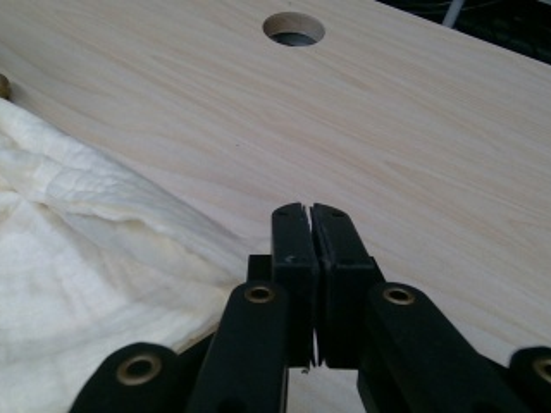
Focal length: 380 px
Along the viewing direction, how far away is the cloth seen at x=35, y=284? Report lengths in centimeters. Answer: It's roughly 16.8 cm from the lens.
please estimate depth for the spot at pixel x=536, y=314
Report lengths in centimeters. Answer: Looks like 17.5 cm.
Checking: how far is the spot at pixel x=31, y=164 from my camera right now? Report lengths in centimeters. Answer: It's about 18.2 cm away.
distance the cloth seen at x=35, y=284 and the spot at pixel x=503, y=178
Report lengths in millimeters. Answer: ~256 mm
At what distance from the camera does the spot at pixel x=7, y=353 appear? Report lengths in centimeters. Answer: The depth is 15.1 cm.
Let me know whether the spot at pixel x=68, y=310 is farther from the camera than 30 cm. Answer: no
